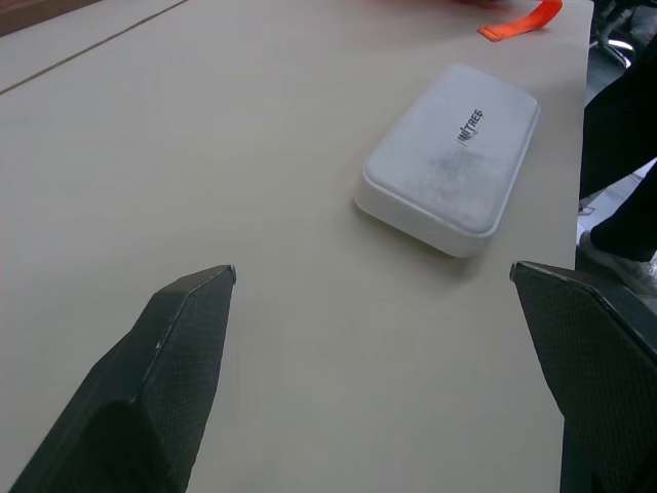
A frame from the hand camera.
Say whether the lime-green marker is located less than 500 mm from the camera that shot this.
I can't tell, because I don't see any lime-green marker.
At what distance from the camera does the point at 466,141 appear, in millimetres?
About 241 mm.
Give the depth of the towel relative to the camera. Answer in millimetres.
No towel in view, so I can't say.
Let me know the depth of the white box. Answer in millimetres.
I'd estimate 229 mm.
